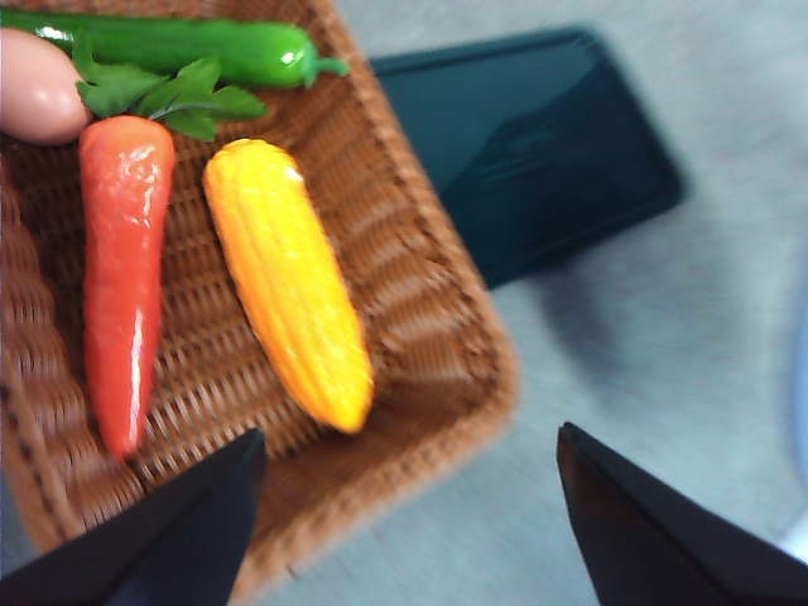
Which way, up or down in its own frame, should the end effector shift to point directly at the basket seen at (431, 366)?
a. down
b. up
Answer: a
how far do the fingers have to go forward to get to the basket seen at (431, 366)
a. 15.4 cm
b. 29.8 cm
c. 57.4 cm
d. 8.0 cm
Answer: a
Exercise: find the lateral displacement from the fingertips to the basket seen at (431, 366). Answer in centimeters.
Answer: 0.8 cm right
